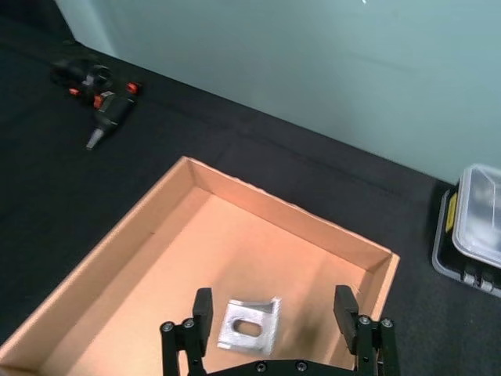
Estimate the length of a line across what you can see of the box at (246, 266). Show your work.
Actual size ≈ 23.4 cm
Opposite edges: (77, 266), (396, 266)
Size in the image = 396 - 77 = 319 px
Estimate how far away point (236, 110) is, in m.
0.39
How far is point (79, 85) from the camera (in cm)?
37.0
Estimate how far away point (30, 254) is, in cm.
27.6
